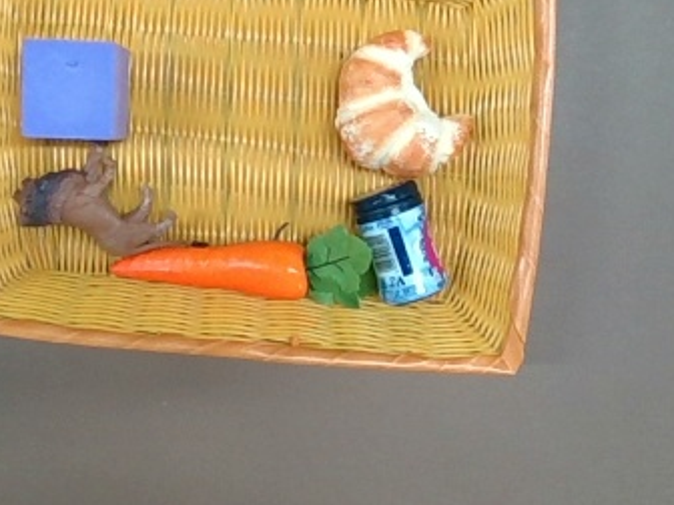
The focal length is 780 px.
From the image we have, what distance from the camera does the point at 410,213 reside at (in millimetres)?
529

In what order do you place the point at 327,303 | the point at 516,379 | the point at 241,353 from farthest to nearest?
the point at 516,379
the point at 327,303
the point at 241,353

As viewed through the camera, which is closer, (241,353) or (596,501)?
(241,353)

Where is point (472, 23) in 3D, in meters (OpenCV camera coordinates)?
(0.092, -0.158, 0.546)

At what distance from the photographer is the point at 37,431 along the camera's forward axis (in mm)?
579

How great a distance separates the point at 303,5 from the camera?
547 mm

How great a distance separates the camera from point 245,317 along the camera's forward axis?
0.54 metres

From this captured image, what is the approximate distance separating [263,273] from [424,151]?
13.8 centimetres

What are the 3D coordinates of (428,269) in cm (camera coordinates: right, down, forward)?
(6.1, 1.2, 53.2)

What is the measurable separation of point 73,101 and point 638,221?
1.334 ft

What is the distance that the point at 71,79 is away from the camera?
1.602 feet

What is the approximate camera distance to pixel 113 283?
1.811ft

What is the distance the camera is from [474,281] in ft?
1.84

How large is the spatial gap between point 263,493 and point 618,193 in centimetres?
34.8

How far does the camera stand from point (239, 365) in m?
0.58

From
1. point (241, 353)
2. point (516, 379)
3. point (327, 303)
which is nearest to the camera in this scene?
point (241, 353)

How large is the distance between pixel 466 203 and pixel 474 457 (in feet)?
0.65

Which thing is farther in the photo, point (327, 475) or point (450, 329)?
point (327, 475)

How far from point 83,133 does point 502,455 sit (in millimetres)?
388

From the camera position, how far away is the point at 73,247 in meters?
0.56

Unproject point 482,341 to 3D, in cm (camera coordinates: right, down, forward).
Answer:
(10.0, 6.2, 54.7)

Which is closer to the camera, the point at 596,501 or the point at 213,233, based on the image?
the point at 213,233

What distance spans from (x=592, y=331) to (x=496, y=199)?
13.4 centimetres
